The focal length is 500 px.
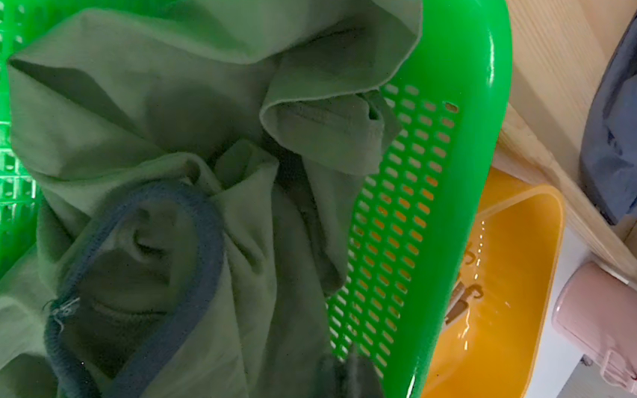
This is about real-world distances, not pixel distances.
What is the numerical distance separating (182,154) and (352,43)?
3.40 inches

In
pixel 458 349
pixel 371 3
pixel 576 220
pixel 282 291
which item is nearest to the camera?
pixel 371 3

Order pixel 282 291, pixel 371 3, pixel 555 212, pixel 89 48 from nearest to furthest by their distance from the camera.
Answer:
pixel 371 3 → pixel 89 48 → pixel 282 291 → pixel 555 212

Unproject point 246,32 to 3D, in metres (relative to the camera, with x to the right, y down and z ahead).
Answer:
(-0.029, -0.062, 0.193)

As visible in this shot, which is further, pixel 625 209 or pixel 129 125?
pixel 625 209

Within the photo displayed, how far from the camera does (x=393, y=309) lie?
28.0cm

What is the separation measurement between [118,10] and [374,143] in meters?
0.114

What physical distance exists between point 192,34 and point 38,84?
5.7cm

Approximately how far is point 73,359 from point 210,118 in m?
0.107

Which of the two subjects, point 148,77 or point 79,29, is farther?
point 148,77

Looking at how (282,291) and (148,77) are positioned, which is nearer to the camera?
(148,77)

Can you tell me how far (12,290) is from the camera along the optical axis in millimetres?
218

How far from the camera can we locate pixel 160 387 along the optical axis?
0.212m

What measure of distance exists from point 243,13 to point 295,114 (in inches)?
1.79

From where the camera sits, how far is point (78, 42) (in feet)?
0.634

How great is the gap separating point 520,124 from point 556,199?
3.00 inches

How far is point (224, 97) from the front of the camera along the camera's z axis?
0.233m

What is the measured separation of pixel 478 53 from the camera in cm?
21.2

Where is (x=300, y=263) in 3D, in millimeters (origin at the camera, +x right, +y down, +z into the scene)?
(-9, 30, 277)

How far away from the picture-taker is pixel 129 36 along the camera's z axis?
0.652 ft

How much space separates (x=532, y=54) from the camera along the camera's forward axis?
1.225ft

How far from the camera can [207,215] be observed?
22.0cm

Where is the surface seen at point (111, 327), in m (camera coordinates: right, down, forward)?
(-0.084, 0.047, 0.224)
